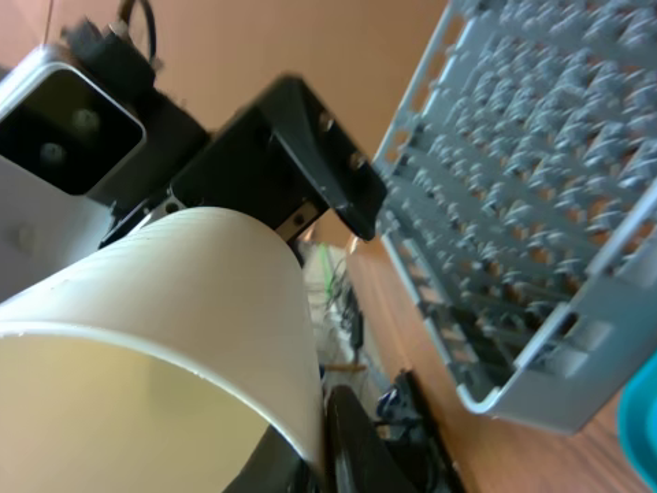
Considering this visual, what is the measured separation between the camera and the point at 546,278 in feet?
1.544

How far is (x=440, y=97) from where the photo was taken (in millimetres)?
697

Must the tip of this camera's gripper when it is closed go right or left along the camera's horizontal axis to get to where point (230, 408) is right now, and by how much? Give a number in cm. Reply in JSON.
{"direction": "left", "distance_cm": 2.5}

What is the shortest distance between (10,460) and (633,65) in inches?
21.88

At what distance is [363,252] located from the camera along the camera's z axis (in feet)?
3.196

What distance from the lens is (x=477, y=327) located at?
0.522 metres

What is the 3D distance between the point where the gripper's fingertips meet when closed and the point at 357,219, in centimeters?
6.5

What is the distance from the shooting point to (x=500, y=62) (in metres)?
0.630

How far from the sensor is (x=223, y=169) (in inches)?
7.21

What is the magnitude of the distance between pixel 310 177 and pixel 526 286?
419mm

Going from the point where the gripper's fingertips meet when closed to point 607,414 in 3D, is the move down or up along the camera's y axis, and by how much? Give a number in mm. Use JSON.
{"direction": "down", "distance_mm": 112}

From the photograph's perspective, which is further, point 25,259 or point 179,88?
point 25,259

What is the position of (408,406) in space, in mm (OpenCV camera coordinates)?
(112, 224, 625)

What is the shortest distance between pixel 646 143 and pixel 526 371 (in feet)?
0.776

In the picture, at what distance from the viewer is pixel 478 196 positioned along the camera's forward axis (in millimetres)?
623

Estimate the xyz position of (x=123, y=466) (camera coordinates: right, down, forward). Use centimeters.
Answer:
(-5.1, 5.4, 10.8)

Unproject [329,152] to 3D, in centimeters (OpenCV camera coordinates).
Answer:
(0.0, -3.4, 16.2)

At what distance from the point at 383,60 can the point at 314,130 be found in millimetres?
742

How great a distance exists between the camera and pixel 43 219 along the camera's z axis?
3045mm

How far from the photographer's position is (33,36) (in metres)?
0.740

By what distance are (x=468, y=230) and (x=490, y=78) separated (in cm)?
22.6

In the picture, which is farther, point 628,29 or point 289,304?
point 628,29

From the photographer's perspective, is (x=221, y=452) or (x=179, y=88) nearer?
(x=221, y=452)

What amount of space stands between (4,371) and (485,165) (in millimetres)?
608

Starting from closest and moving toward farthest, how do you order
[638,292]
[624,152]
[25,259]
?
1. [638,292]
2. [624,152]
3. [25,259]

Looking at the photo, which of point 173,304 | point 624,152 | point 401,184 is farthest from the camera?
point 401,184

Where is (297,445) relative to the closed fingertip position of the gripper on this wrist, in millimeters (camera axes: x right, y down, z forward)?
(-3, -5, -28)
